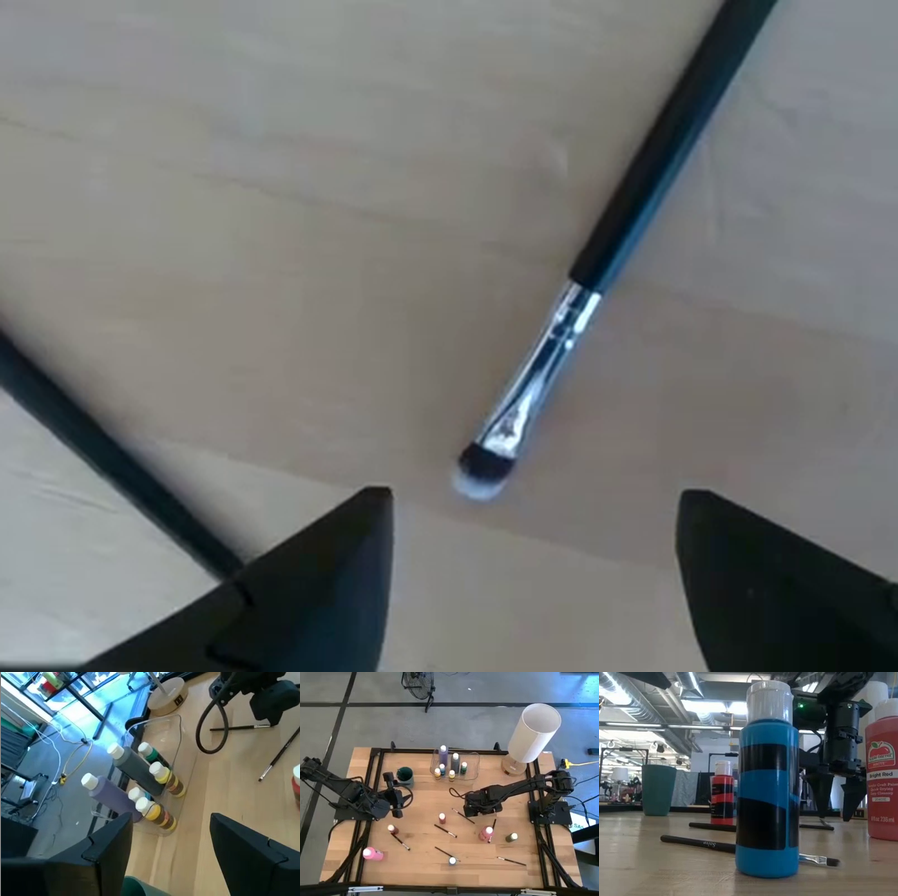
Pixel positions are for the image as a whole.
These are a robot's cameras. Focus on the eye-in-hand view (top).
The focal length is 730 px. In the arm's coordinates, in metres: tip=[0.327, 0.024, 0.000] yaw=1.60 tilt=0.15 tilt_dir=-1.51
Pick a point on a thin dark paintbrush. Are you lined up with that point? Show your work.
Thin dark paintbrush: at (624, 213)
Spot straight below the gripper: (549, 483)
Gap right in the image ≈ 0.009 m
Gap up in the image ≈ 0.044 m
Image right, in the arm's axes = (cos(yaw), sin(yaw)) = (cos(1.60), sin(1.60)) = (-0.029, 1.000)
Image up, in the arm's axes = (-sin(yaw), cos(yaw)) = (-1.000, -0.029)
Move = gap right × image right + gap up × image up = 0.009 × (-0.029, 1.000) + 0.044 × (-1.000, -0.029) = (-0.044, 0.008) m
Target = tip + move = (0.327, 0.024) + (-0.044, 0.008) = (0.283, 0.032) m
Length of the move = √((-0.044)² + 0.008²) = 0.045 m
Lined up (within 0.02 m)? 0.045 ≥ 0.02, so no
